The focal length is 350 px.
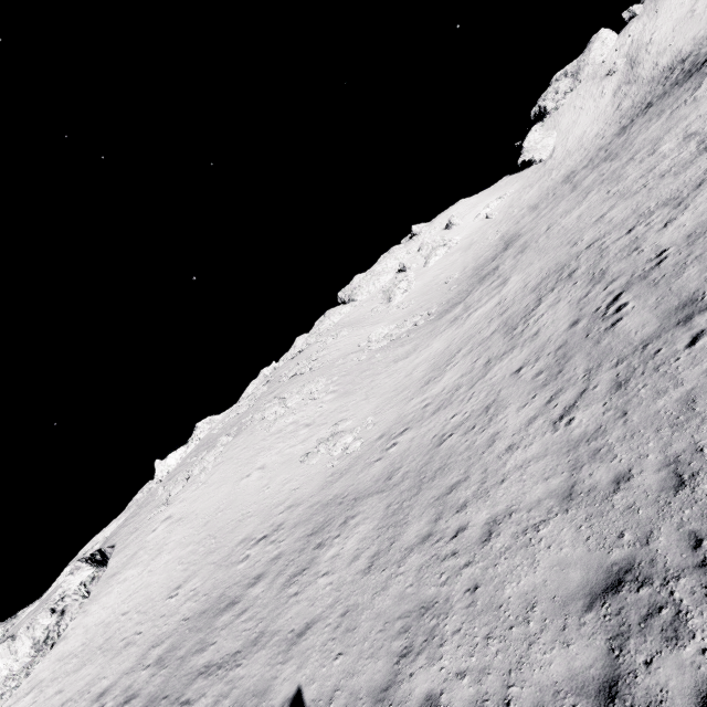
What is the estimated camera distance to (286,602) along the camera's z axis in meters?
12.1

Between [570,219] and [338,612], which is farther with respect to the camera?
[570,219]

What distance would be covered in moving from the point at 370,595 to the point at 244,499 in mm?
15339

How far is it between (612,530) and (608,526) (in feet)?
0.47

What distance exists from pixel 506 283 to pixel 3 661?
134ft

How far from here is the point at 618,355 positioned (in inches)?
450

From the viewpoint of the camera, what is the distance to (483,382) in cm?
1717

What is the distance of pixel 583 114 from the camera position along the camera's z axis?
75812mm

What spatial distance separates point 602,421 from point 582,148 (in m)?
79.3

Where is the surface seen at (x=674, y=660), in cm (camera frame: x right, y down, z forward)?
(425, 406, 468)

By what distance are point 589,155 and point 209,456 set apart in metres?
73.2

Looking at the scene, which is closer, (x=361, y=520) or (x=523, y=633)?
(x=523, y=633)

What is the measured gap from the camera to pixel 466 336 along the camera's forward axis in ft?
83.8

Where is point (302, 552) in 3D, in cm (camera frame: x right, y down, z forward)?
(-210, 815, 1445)

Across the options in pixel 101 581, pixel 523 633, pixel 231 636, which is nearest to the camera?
pixel 523 633

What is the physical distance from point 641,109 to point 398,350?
193 ft

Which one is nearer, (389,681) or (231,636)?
(389,681)

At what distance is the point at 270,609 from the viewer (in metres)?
12.4

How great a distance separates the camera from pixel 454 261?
6372cm

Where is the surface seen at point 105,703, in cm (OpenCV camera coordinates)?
(-941, 1326, 1341)

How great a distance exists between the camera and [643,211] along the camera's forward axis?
846 inches

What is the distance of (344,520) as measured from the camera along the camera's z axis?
576 inches

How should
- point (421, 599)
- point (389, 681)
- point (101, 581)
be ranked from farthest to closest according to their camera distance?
1. point (101, 581)
2. point (421, 599)
3. point (389, 681)
